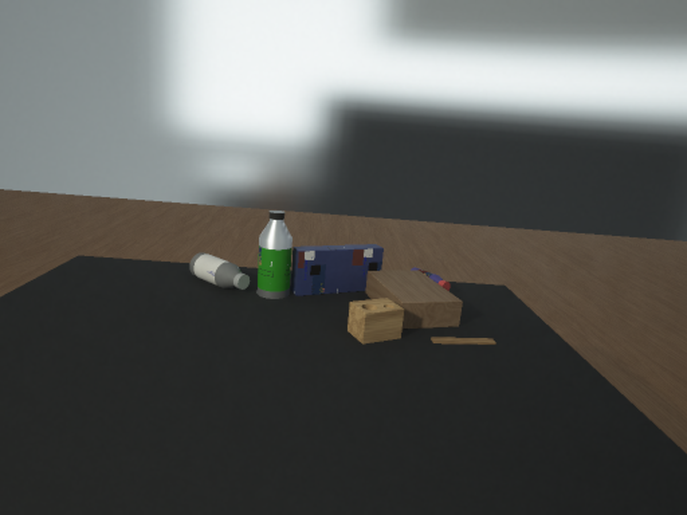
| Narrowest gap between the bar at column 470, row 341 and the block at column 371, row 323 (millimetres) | 52mm |
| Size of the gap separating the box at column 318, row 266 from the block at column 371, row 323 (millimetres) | 175mm |
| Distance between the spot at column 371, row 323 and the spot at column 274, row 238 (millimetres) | 265mm |
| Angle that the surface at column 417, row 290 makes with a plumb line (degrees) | 90 deg |
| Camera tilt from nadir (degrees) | 75 deg |
